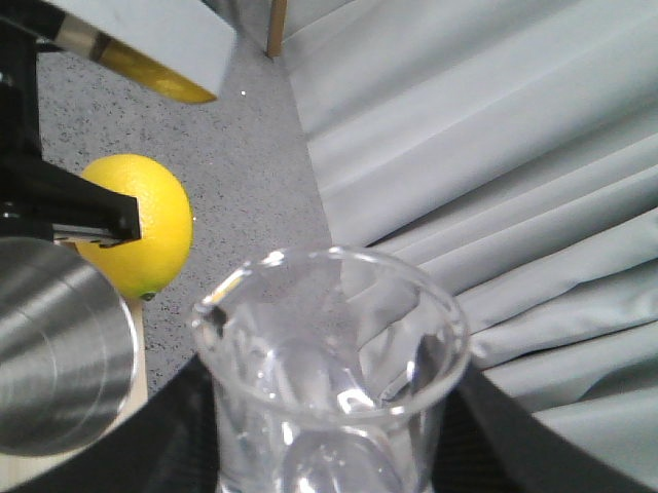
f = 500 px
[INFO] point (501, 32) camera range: 65.1 cm
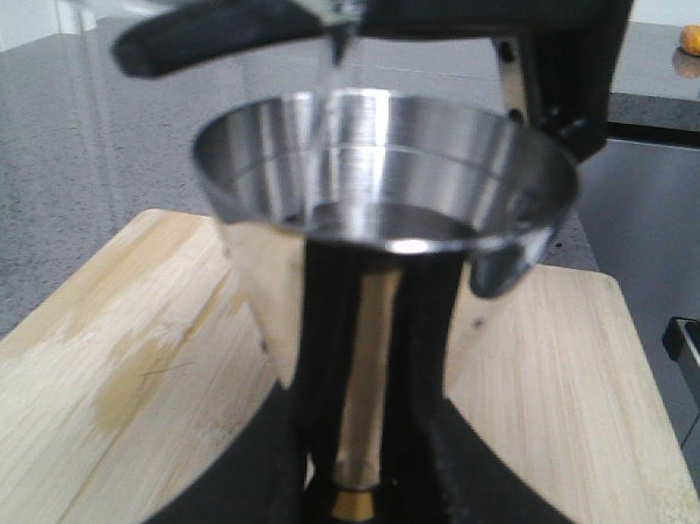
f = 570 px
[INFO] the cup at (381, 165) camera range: 12.6 cm
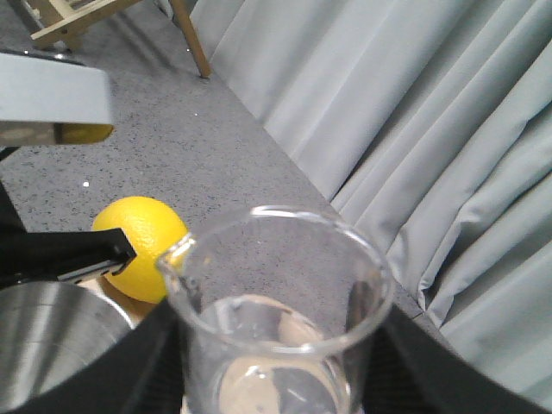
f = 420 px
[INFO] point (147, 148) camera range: 50.4 cm
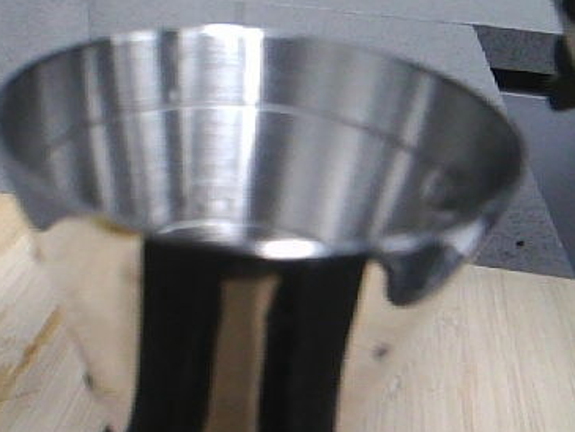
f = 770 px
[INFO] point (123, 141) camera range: 13.5 cm
